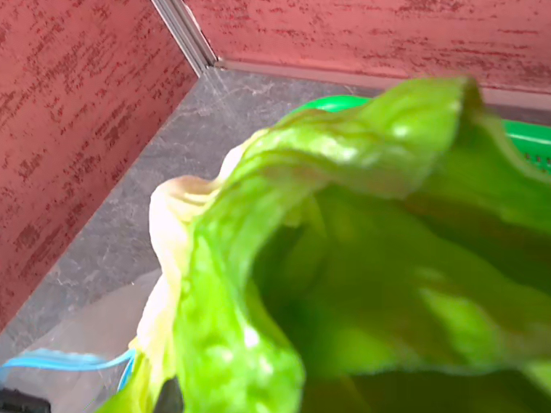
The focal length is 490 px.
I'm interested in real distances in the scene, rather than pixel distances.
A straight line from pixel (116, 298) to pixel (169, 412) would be 57.2 cm long.
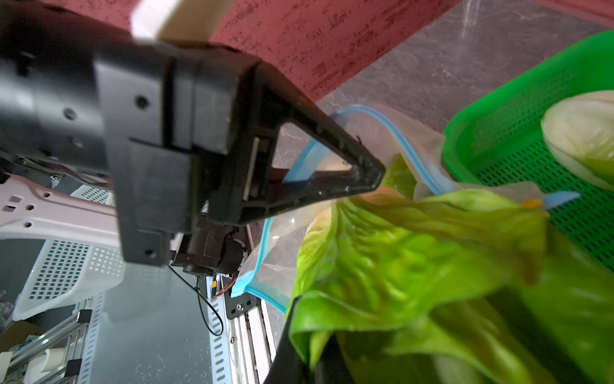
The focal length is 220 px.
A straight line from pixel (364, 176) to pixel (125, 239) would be 10.3 cm long.
